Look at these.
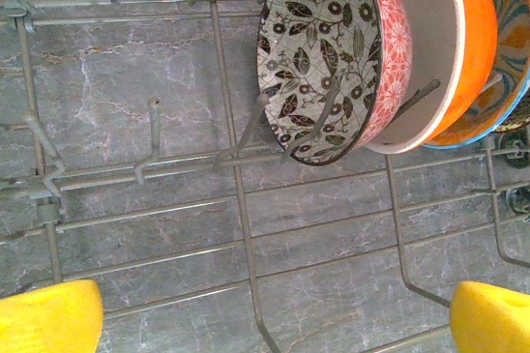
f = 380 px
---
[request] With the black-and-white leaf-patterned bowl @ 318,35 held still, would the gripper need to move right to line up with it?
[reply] yes
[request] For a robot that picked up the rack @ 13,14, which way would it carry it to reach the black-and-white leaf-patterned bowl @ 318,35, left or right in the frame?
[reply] right
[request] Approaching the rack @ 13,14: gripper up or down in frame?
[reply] up
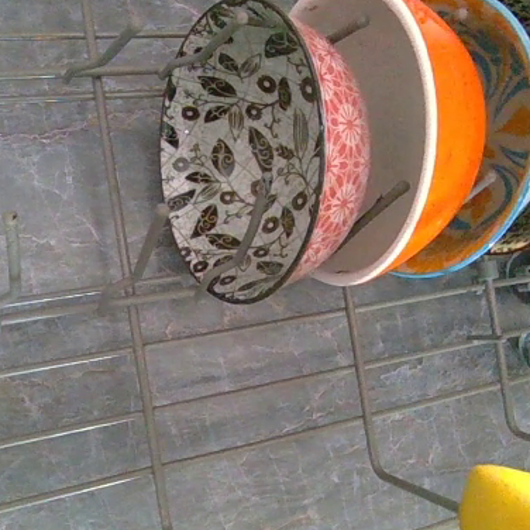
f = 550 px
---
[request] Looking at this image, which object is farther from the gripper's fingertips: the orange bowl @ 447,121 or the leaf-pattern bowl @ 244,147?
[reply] the leaf-pattern bowl
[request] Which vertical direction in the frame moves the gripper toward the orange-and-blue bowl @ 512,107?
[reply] up
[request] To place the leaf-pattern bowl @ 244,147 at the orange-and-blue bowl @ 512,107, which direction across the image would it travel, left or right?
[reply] right
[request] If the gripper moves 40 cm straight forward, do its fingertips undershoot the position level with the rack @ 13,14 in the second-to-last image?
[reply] no
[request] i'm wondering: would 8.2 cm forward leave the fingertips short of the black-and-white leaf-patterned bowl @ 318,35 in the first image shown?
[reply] yes
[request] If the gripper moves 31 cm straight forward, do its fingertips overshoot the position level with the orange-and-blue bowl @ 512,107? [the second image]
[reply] yes
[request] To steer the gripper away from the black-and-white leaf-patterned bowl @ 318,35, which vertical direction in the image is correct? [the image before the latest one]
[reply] down
